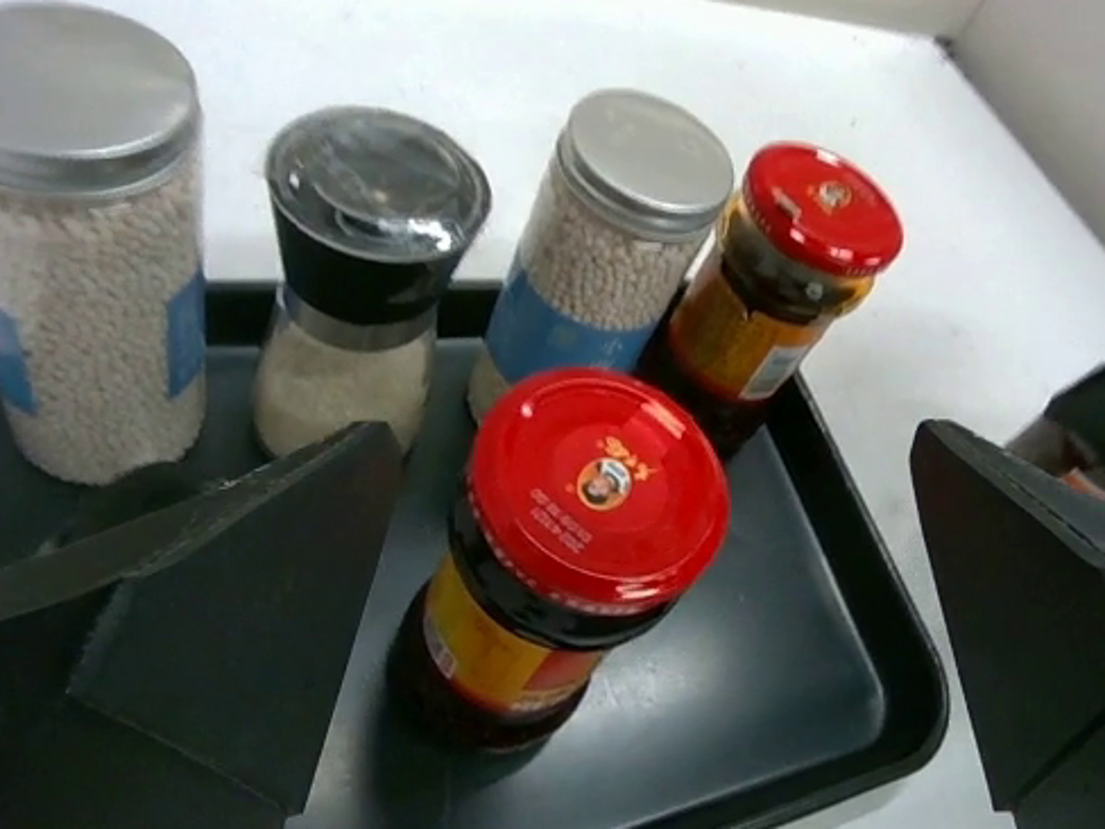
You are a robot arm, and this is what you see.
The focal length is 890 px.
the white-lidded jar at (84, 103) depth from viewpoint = 207 millimeters
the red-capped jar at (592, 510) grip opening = 56 millimeters
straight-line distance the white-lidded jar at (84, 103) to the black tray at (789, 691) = 303 millimeters
